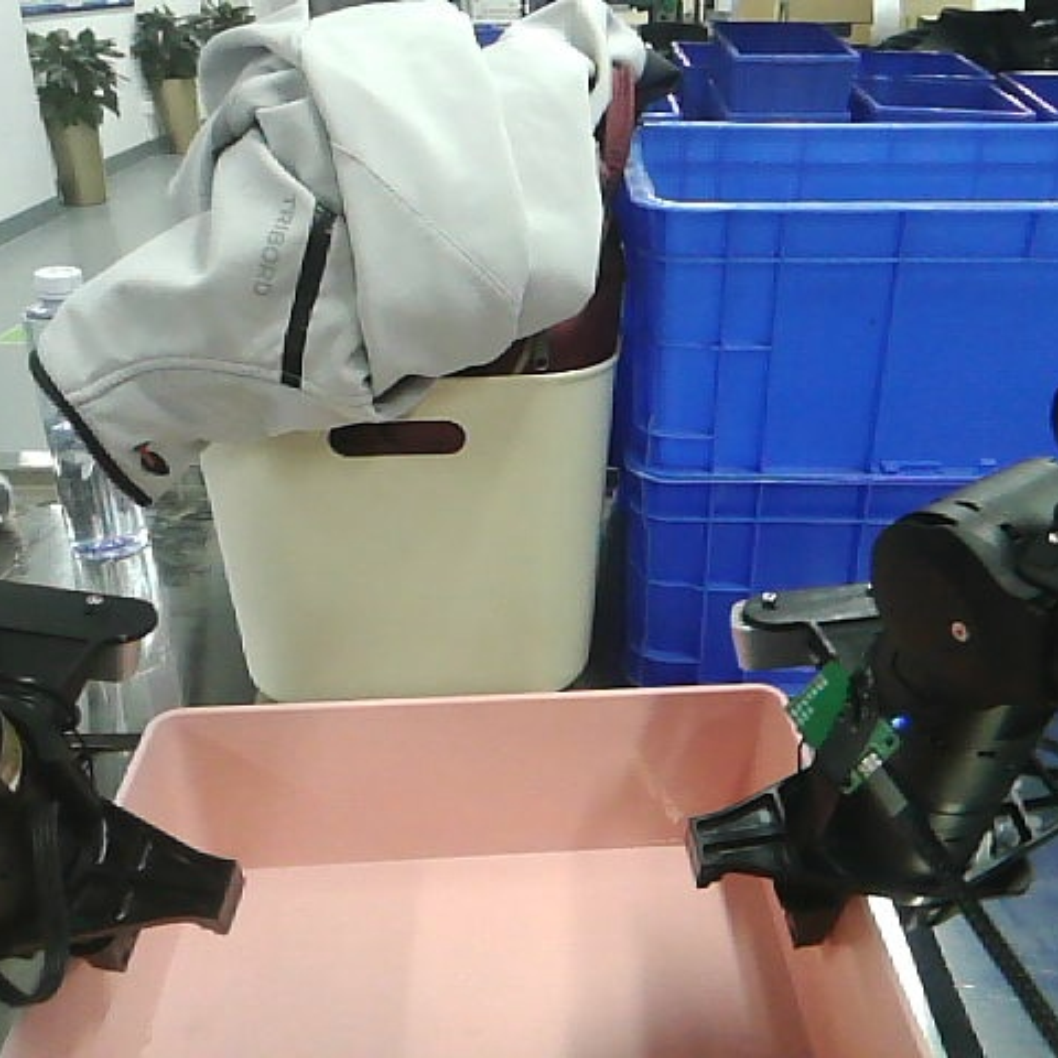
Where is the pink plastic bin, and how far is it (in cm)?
(422, 873), 58.4 cm
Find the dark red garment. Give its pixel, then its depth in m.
(589, 342), 0.638 m
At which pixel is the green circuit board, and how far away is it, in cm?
(825, 697), 37.8 cm
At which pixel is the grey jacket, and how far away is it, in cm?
(369, 201), 48.1 cm
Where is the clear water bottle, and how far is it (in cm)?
(106, 532), 89.4 cm
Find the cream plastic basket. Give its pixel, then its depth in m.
(444, 543), 0.650 m
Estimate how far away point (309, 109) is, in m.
0.493
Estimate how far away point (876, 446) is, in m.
0.637
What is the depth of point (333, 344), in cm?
49.5
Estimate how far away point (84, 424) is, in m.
0.514
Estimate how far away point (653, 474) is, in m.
0.652
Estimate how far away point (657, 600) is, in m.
0.695
